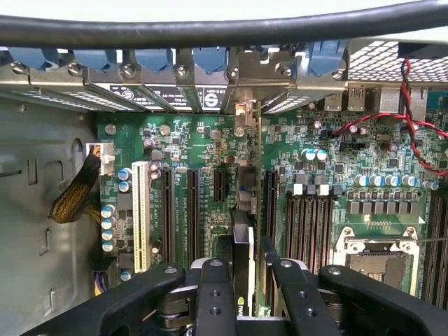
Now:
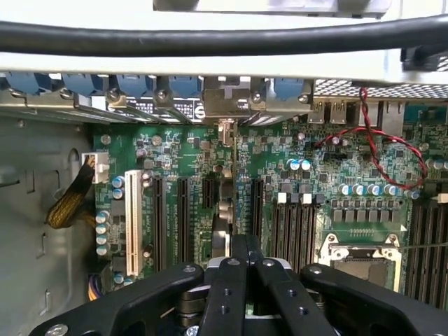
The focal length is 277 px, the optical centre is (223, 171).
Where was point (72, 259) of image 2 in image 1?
[76, 256]
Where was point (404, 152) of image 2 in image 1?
[423, 142]
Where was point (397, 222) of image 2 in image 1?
[415, 215]
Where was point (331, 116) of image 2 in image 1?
[349, 103]
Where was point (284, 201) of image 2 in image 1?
[300, 193]
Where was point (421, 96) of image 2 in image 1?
[446, 80]
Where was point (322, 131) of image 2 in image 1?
[338, 120]
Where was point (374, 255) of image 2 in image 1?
[391, 249]
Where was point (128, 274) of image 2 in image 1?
[136, 271]
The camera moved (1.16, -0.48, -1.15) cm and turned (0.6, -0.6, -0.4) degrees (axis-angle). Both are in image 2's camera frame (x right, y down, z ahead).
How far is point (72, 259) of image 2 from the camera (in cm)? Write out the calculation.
In image 1: (76, 256)
Lens distortion: small
Corrected for the turn = (76, 256) rotated by (-0.6, 0.6, 0.4) degrees = (79, 258)
Disparity in x = 79 - 72 = 7 px, too small to triangulate
Estimated depth: about 21.0 cm
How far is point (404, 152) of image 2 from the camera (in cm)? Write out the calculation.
In image 1: (423, 142)
Lens distortion: small
Corrected for the turn = (423, 142) rotated by (-0.6, 0.6, 0.4) degrees = (427, 146)
Disparity in x = 427 - 404 = 23 px
Pixels from centre = 427 - 223 = 204 px
Depth = (focal length * move right - pixels from centre * move ahead) / disparity = (277 * 1.16 - 204 * (-1.15)) / 23 = (321.32 - (-234.6)) / 23 = 555.92 / 23 = 24.2 cm
